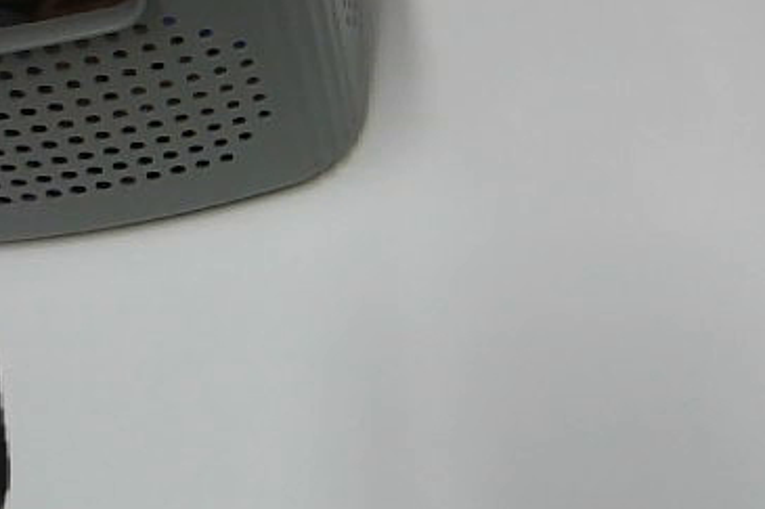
Say whether the arm needs to shift left or right to align with the grey perforated basket at (103, 78).
a. right
b. left
b
fingertips to the grey perforated basket at (103, 78), forward component along the gripper's pointing direction only?
a. 4.8 in
b. 10.1 in
b
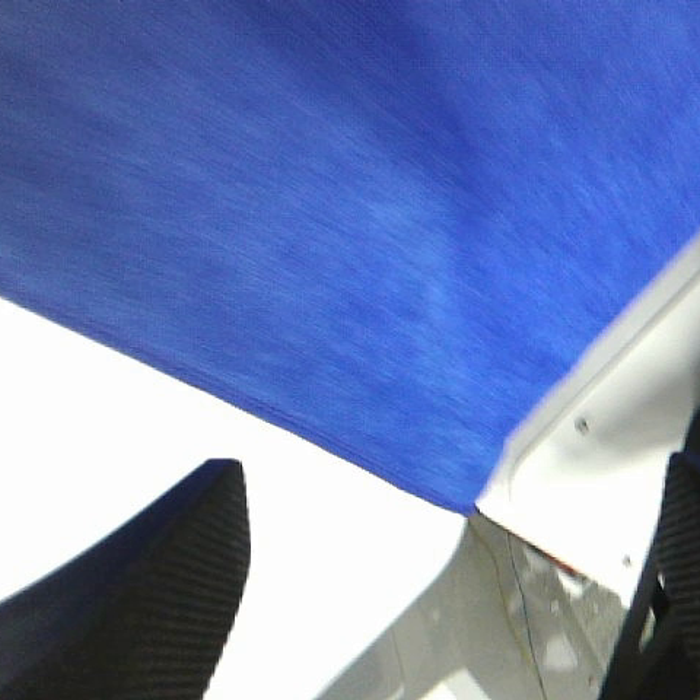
Say whether the arm needs to shift left or right to align with the large royal-blue microfibre towel at (355, 220).
a. left
b. right
a
fingertips to the large royal-blue microfibre towel at (355, 220), forward component along the gripper's pointing direction only?
a. 6.5 in
b. 3.3 in
b
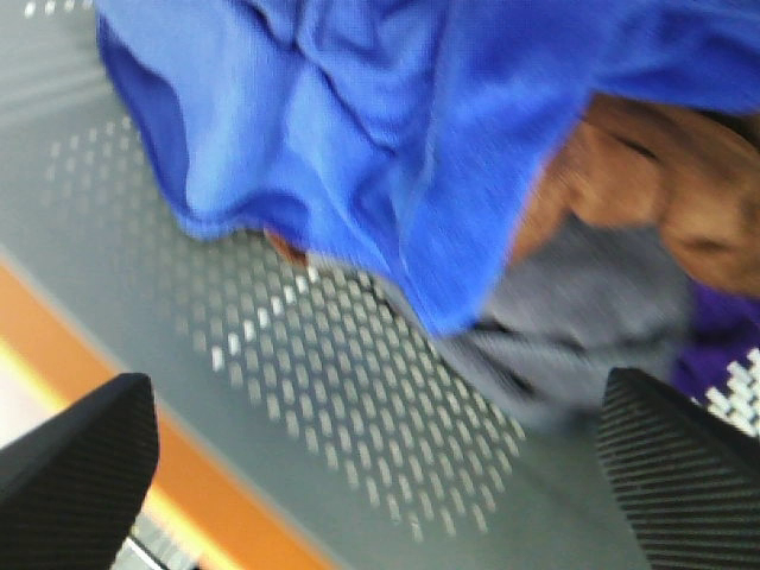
fingertips to the blue towel at (358, 119), forward component along the gripper's pointing direction only?
a. 10.2 in
b. 5.4 in
b
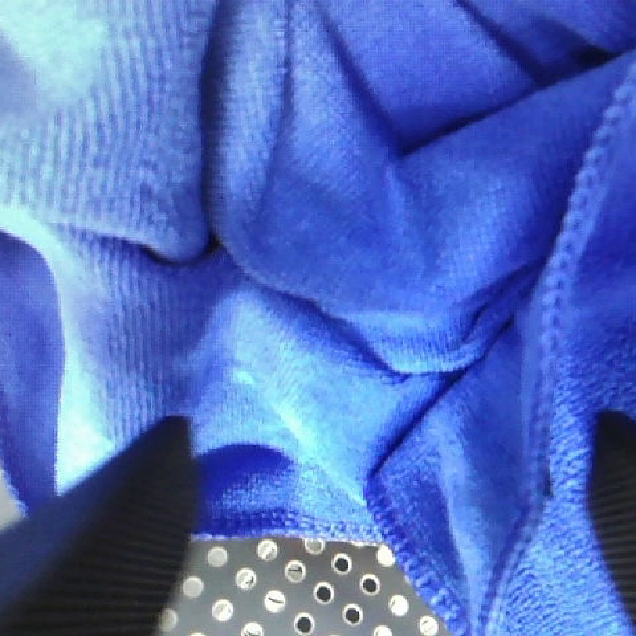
fingertips to the basket at (286, 588), forward component along the gripper's pointing direction only?
a. 2.6 in
b. 1.7 in
b
